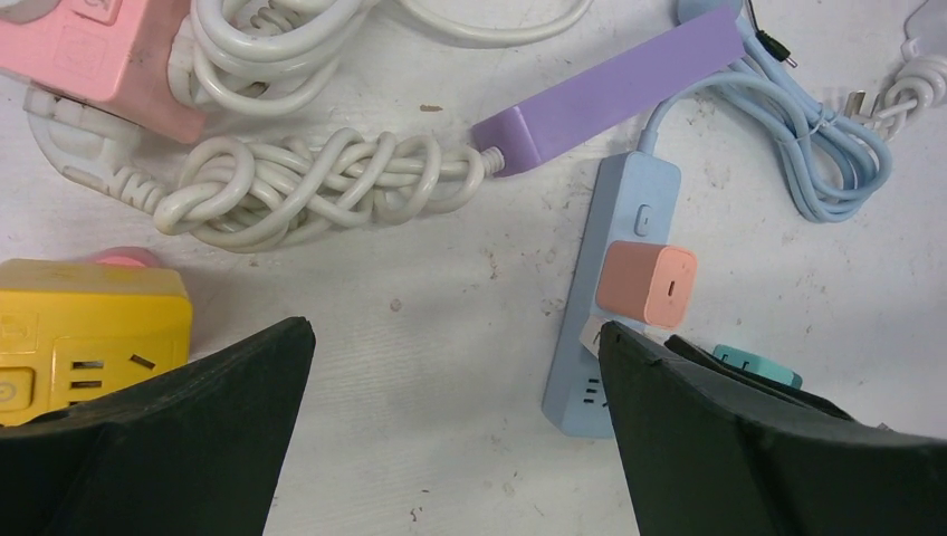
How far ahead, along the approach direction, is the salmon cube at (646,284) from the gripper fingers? Approximately 7.0 centimetres.
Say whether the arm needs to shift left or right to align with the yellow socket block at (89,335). Left.
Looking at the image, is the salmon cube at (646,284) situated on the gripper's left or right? Right.
